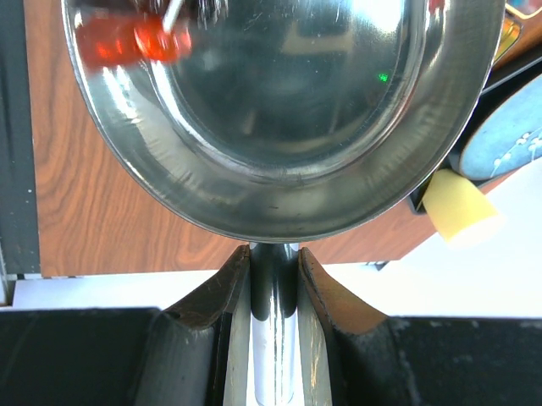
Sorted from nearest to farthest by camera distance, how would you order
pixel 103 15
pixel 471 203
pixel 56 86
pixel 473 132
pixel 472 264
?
1. pixel 103 15
2. pixel 56 86
3. pixel 473 132
4. pixel 471 203
5. pixel 472 264

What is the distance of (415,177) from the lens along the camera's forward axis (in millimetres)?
112

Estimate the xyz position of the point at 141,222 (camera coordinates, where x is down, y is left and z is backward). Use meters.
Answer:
(0.016, 0.164, -0.399)

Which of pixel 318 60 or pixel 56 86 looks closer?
pixel 318 60

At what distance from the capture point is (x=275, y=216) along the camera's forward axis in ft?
0.378

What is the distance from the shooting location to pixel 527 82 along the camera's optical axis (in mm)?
355

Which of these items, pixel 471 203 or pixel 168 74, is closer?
pixel 168 74

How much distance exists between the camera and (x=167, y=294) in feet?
1.801

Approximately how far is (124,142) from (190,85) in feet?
0.105

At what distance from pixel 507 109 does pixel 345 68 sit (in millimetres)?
401

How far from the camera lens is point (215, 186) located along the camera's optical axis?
11.8 centimetres

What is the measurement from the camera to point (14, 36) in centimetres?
22.0

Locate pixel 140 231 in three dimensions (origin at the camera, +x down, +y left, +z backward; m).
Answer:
(0.029, 0.172, -0.414)

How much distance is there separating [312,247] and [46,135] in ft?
1.402

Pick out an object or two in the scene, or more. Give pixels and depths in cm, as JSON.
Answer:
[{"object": "metal spoon", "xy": [279, 110], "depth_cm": 12.3}]

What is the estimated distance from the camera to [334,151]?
125 millimetres

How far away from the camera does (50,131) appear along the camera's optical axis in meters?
0.270

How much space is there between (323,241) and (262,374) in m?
0.471
